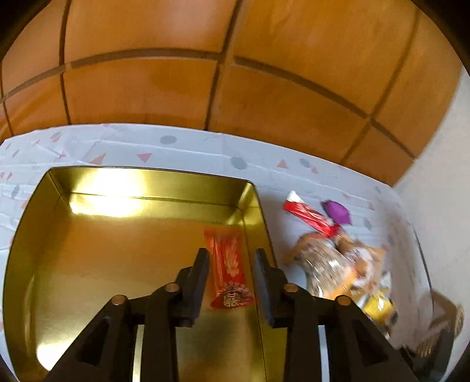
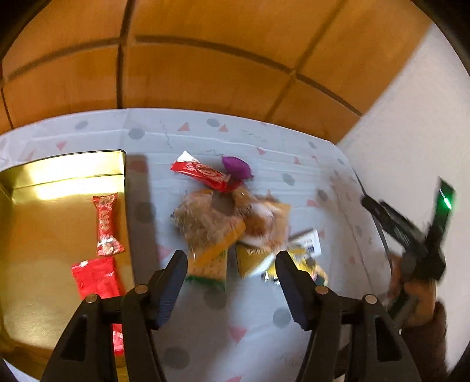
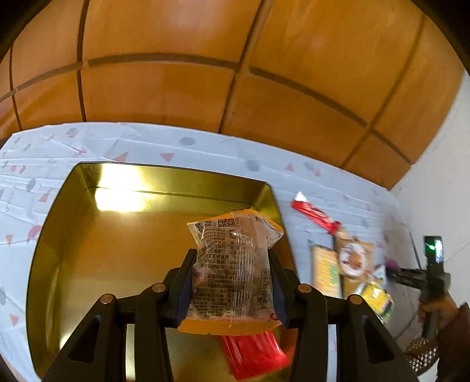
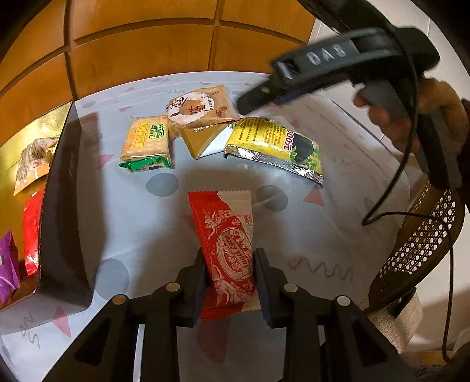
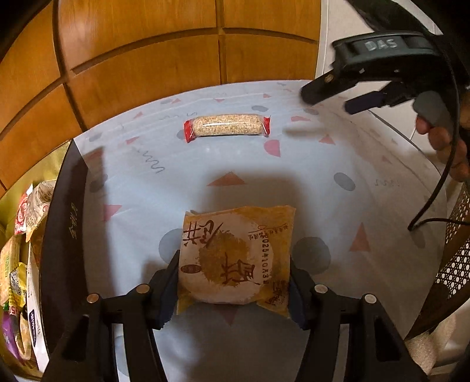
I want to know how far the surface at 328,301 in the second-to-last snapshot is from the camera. around 2.6 inches
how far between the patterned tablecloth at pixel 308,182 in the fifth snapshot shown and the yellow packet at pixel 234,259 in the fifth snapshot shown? around 4.7 inches
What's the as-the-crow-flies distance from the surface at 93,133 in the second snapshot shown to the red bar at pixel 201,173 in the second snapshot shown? around 9.0 inches
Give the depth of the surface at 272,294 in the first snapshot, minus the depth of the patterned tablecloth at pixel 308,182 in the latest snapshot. -3.8 inches
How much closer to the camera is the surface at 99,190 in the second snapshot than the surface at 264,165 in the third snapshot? 6.0 inches
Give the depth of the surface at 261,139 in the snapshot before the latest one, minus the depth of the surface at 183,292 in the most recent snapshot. 3.4 inches
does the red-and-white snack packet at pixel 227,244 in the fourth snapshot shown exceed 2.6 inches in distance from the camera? yes
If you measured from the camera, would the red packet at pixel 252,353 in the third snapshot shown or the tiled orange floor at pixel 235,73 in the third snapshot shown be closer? the red packet
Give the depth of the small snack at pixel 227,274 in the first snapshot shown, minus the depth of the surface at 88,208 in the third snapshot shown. -1.2 inches
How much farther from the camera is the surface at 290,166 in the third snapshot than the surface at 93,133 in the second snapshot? 5.5 inches
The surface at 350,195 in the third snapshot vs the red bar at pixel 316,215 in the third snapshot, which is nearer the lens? the red bar at pixel 316,215 in the third snapshot
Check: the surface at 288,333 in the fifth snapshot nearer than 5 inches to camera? yes
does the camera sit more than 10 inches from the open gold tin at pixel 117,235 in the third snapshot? no
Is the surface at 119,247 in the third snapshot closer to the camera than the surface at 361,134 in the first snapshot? yes
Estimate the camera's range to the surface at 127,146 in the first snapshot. around 10.5 inches
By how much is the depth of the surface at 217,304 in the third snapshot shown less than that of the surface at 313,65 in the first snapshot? 6.2 inches
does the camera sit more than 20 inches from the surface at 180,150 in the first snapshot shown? no
